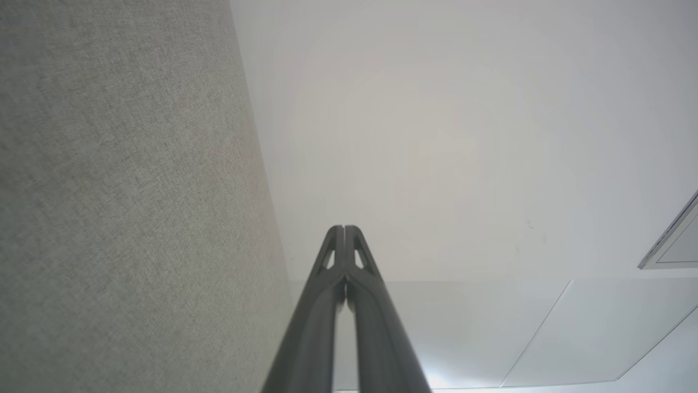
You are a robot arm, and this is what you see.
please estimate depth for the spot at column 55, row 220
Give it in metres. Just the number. 0.115
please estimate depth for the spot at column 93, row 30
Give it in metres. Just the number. 0.132
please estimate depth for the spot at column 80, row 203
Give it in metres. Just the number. 0.126
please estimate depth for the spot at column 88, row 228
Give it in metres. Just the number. 0.129
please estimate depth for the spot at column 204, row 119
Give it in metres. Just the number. 0.232
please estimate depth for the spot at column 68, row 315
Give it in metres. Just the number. 0.119
